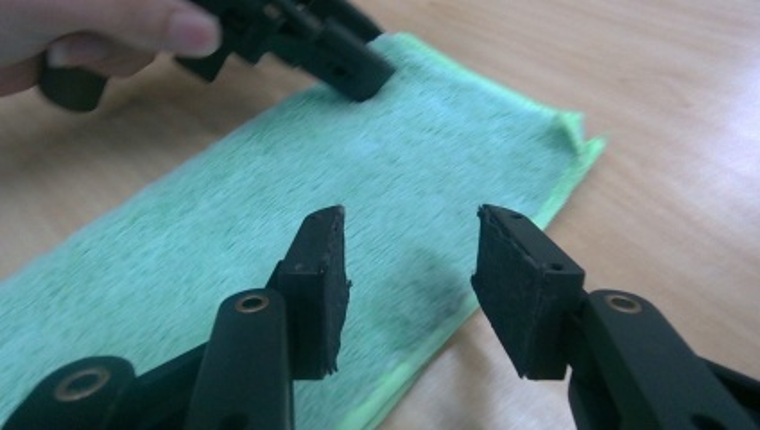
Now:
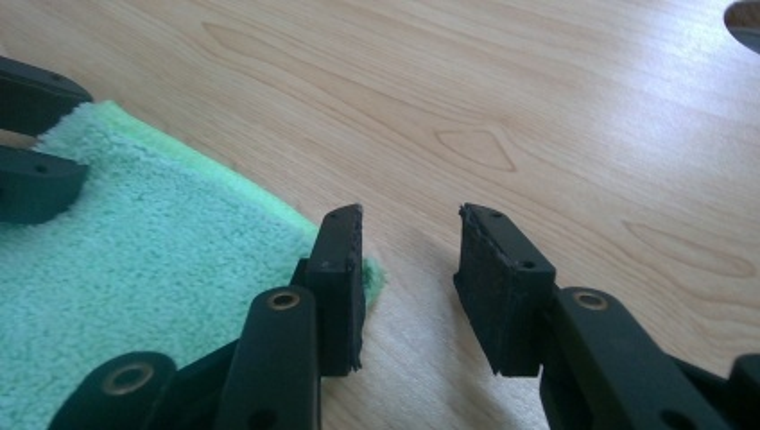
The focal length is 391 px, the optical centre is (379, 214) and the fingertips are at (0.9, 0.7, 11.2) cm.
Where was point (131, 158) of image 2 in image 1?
[417, 65]
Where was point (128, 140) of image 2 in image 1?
[415, 54]
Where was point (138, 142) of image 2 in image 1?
[422, 56]
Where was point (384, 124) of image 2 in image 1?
[582, 72]
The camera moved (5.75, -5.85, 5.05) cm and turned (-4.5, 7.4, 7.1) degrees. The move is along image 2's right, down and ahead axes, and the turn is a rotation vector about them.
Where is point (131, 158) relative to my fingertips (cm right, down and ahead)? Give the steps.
Match in image 1: (417, 65)
Lens distortion: small
Without the rotation = (417, 65) rotated by (4.5, -7.4, -7.1) degrees = (346, 28)
Shift in x = 346 - 131 = 215 px
Pixels from centre = 346 - 379 = -33 px
Depth = (focal length × move right - pixels from centre × move ahead) / shift = (391 × 5.75 - (-33) × 5.05) / 215 = (2248.25 - (-166.65)) / 215 = 2414.9 / 215 = 11.2 cm
Right of the camera = (x - centre x) × depth / focal length = (131 - 379) × 11.2 / 391 = -7.1 cm
Down from the camera = (y - centre y) × depth / focal length = (158 - 214) × 11.2 / 391 = -1.6 cm
Offset = (right, down, depth) - fingertips = (-7.1, -1.6, 11.2) - (0.9, 0.7, 11.2) = (-8.0, -2.3, 0.0) cm
Between the fingers? no
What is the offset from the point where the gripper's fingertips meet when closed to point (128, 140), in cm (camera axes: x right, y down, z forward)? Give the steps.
Match in image 1: (415, 54)
Lens distortion: small
Without the rotation = (415, 54) rotated by (4.5, -7.4, -7.1) degrees = (342, 17)
Shift in x = 342 - 128 = 214 px
Pixels from centre = 342 - 379 = -37 px
Depth = (focal length × move right - pixels from centre × move ahead) / shift = (391 × 5.75 - (-37) × 5.05) / 214 = (2248.25 - (-186.85)) / 214 = 2435.1 / 214 = 11.4 cm
Right of the camera = (x - centre x) × depth / focal length = (128 - 379) × 11.4 / 391 = -7.3 cm
Down from the camera = (y - centre y) × depth / focal length = (140 - 214) × 11.4 / 391 = -2.2 cm
Offset = (right, down, depth) - fingertips = (-7.3, -2.2, 11.4) - (0.9, 0.7, 11.2) = (-8.2, -2.9, 0.2) cm
Between the fingers? no
